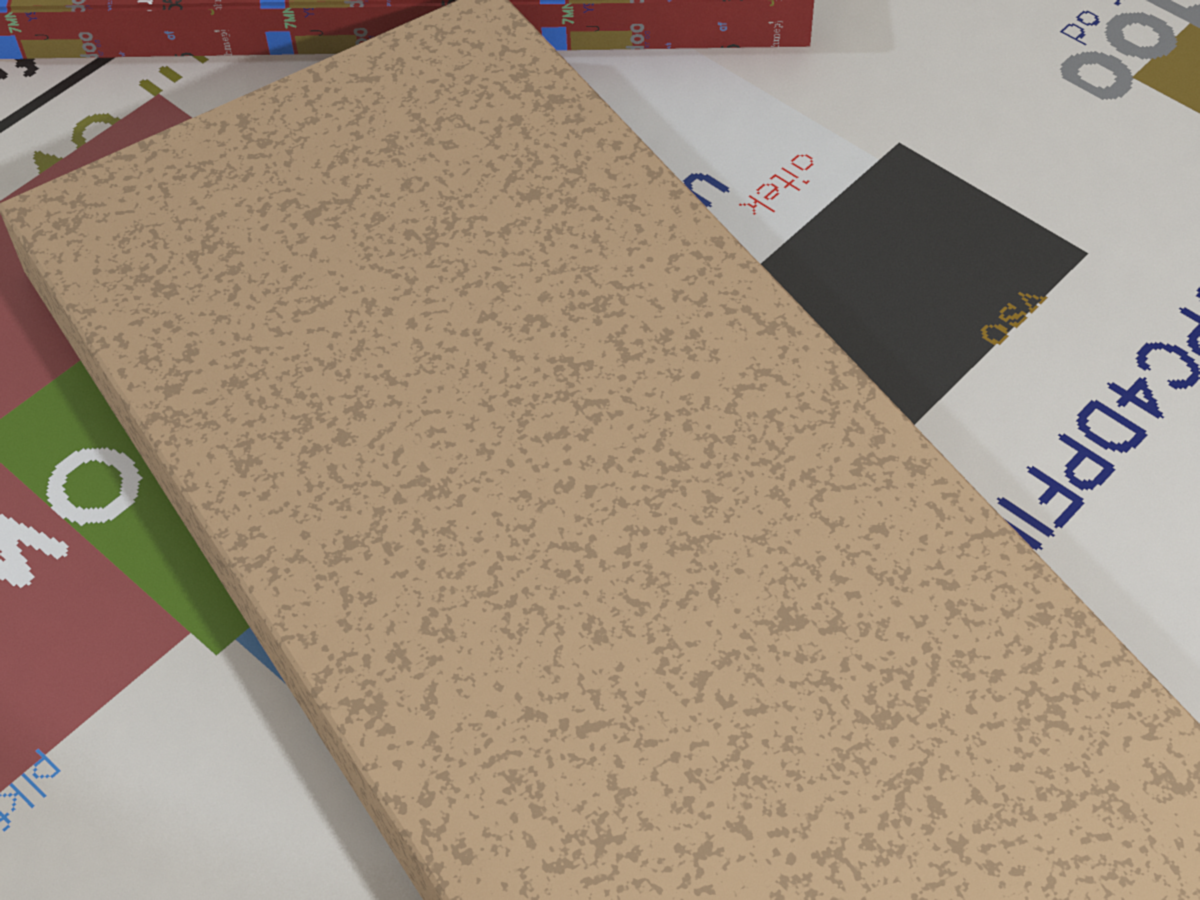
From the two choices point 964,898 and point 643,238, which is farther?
point 643,238

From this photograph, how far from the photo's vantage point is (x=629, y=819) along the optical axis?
300 millimetres

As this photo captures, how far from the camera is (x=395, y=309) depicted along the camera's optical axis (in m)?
0.364

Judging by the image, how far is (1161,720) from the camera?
0.308 metres

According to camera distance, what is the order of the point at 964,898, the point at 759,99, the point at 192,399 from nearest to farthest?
the point at 964,898 → the point at 192,399 → the point at 759,99

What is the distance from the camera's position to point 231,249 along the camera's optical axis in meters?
0.374

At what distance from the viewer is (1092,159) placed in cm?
41.4

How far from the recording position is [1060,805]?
0.299 meters

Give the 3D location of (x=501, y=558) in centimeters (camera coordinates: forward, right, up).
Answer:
(33.0, -1.7, -1.9)

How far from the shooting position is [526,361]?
1.166 ft

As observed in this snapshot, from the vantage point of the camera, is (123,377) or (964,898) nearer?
(964,898)

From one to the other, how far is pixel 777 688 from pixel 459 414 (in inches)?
3.17

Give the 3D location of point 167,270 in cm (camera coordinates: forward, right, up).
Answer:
(37.1, -8.6, 3.5)

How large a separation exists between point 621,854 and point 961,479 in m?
0.094

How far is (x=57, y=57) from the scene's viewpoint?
441mm

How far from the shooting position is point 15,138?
0.426 m

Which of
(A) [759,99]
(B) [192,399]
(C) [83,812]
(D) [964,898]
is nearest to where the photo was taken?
(D) [964,898]

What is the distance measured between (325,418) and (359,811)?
7.3cm

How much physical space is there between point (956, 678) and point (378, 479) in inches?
4.26

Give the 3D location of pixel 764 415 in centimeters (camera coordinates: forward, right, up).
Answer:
(34.7, 3.0, 0.6)

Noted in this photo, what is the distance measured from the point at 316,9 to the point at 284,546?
153 mm

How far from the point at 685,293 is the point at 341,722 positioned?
0.110m
